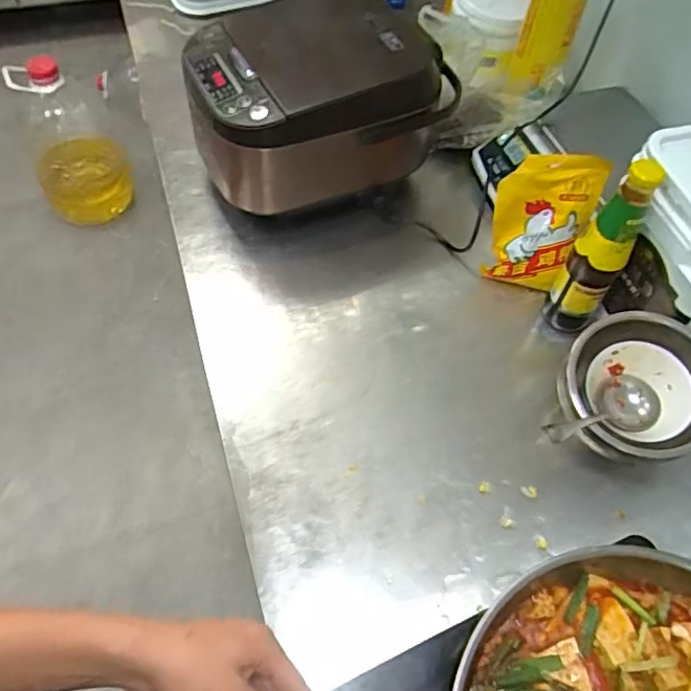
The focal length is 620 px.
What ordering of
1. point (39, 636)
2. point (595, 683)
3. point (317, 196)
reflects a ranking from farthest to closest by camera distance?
point (317, 196), point (595, 683), point (39, 636)

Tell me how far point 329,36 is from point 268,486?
2.119ft

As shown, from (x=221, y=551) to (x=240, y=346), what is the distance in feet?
2.47

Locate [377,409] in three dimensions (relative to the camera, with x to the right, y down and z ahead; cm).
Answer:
(4.1, 8.3, 79.6)

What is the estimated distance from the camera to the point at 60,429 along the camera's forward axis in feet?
5.16

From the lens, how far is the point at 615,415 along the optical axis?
766mm

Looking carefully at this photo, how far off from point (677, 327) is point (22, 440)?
58.25 inches

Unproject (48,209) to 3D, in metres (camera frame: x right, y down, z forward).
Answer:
(-0.903, -0.412, 1.887)

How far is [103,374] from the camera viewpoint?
5.354 ft

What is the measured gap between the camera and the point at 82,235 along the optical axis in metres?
1.90

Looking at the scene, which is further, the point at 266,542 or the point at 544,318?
the point at 544,318

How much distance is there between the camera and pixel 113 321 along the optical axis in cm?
174.7

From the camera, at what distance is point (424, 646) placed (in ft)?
1.91

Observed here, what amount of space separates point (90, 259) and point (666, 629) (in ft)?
5.84

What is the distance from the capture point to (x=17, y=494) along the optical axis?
1.48 m

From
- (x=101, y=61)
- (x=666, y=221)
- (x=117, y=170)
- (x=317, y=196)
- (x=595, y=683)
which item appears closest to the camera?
(x=595, y=683)

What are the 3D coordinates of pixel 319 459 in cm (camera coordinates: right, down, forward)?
(-3.1, 13.8, 75.5)

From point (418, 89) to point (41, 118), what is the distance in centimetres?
136.4

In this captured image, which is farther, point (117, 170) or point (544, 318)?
point (117, 170)

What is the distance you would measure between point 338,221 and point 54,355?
1.04 metres

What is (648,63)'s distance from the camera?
108.2 cm

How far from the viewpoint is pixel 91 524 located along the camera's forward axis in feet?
4.72

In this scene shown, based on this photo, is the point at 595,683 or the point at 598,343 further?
the point at 598,343
